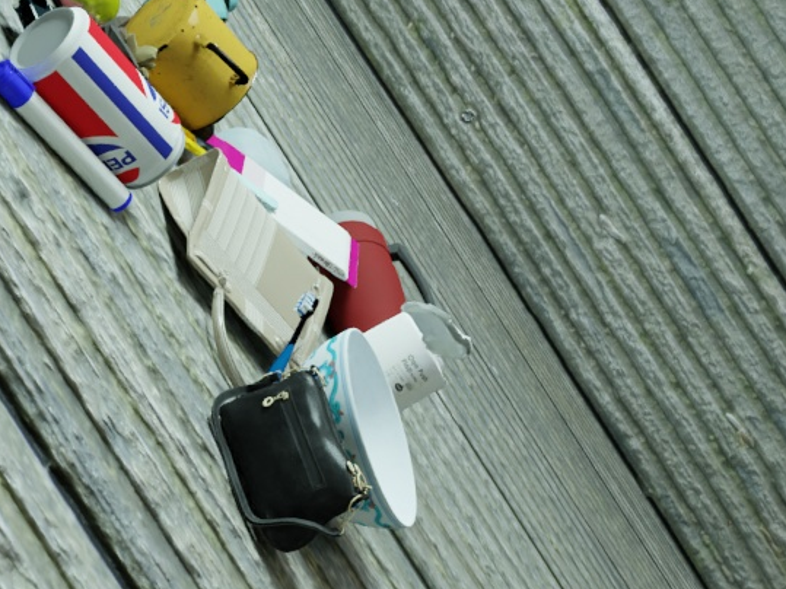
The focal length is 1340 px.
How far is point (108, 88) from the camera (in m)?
0.922
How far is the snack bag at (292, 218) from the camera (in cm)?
128.8
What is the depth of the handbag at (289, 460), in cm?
87.8
